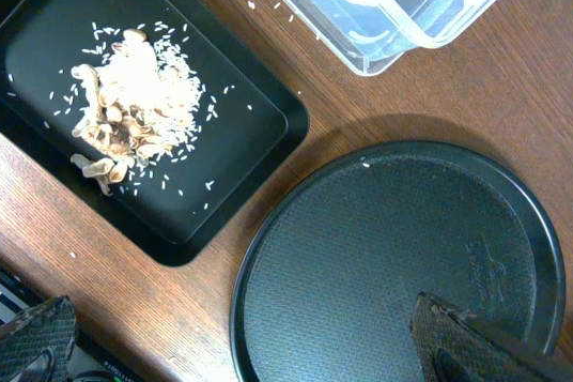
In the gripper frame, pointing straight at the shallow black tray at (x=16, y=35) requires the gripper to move up.
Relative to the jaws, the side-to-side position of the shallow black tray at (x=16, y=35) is 20 cm to the left.
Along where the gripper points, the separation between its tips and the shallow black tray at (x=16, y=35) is 26 cm.
